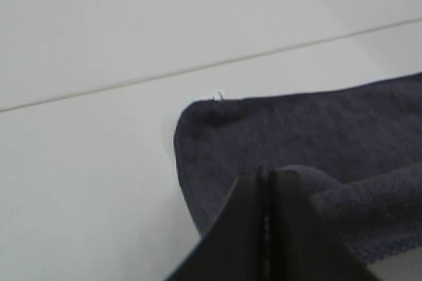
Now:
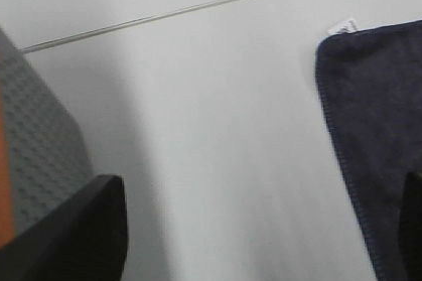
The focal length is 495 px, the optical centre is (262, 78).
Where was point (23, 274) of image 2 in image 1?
on the gripper
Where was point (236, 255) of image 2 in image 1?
out of view
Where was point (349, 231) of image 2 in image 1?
out of view
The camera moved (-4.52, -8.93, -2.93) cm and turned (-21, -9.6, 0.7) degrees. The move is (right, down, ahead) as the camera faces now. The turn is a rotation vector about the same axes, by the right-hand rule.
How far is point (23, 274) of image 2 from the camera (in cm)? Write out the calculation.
Same point in image 1: it moves with the camera, so can't triangulate
Depth by eye ≈ 7.6 cm
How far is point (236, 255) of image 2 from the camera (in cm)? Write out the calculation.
Same point in image 1: out of view, so can't triangulate
Depth by eye ≈ 33.7 cm
